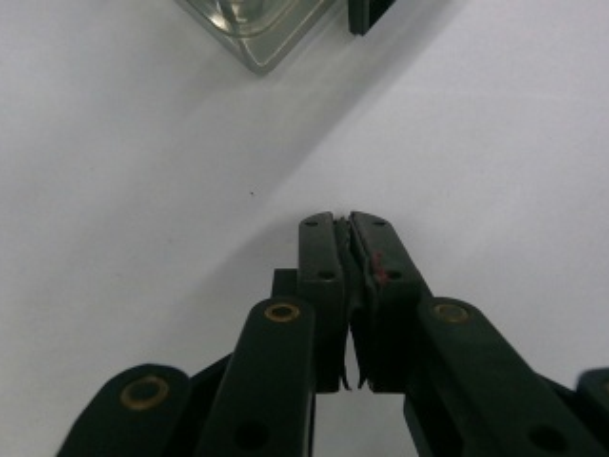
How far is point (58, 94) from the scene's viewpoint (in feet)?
0.35

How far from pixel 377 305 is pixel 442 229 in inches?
1.84

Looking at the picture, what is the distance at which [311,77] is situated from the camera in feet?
0.35

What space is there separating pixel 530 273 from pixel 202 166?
0.09 meters

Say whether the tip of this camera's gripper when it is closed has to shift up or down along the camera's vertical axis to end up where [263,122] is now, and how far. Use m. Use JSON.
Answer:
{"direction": "up", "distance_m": 0.034}

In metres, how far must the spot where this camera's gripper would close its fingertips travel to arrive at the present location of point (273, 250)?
0.02

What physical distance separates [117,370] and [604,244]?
13.3 centimetres

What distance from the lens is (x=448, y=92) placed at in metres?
0.11

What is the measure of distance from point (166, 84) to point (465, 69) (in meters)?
0.08

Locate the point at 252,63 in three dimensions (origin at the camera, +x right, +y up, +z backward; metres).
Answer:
(-0.013, 0.042, -0.104)

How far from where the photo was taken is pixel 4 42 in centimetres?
10.6

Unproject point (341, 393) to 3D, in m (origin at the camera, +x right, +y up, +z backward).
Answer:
(0.010, -0.044, -0.109)

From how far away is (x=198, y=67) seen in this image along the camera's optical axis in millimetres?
107

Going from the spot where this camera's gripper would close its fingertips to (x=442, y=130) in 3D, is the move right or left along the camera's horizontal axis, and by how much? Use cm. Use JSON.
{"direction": "right", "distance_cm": 2.7}

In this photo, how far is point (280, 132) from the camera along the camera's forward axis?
107 millimetres

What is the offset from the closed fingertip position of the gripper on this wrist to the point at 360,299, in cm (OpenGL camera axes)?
(0.1, -0.7, 3.6)

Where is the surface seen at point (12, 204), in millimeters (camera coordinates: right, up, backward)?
(-77, 6, -107)

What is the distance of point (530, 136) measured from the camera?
4.27 inches

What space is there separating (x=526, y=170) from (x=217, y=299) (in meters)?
0.09

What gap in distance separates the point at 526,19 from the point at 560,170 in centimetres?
4.0

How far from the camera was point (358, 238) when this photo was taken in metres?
0.09

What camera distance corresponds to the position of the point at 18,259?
0.11 m
